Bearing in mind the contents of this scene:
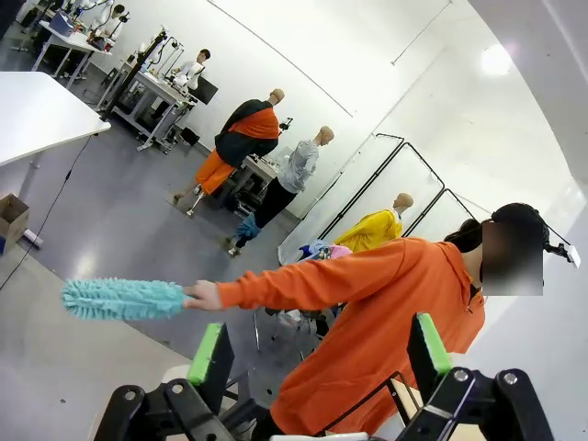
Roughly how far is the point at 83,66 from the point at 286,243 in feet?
13.658

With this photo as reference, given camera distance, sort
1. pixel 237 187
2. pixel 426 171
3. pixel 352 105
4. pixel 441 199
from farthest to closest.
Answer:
pixel 352 105 → pixel 237 187 → pixel 426 171 → pixel 441 199

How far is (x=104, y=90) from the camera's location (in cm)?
442.2

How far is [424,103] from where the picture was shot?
4.832 meters

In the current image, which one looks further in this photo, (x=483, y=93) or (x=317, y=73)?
(x=317, y=73)

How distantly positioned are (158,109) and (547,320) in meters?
5.737

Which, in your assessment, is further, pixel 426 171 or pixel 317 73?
pixel 317 73

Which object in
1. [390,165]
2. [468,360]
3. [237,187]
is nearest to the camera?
[468,360]

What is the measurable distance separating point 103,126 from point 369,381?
1.619 meters

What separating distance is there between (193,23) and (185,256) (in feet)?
13.744

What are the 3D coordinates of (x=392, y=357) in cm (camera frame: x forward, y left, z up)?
(76.1, -24.5, -33.0)

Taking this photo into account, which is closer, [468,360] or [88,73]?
[468,360]

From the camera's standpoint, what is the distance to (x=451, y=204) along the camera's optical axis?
3.294 metres

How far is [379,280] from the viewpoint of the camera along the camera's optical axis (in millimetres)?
778

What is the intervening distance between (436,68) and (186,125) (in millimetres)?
4412

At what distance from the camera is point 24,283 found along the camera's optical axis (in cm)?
134.3

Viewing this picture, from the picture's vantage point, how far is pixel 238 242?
3.685 m

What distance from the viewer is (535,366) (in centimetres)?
211.5

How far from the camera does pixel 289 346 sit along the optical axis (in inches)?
110.22

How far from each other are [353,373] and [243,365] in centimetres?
161.7

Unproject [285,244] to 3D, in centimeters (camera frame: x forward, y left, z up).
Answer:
(474.0, 13.3, -27.6)

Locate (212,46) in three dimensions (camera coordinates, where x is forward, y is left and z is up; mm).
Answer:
(4912, 1375, 3006)

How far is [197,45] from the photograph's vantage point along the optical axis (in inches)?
192.47
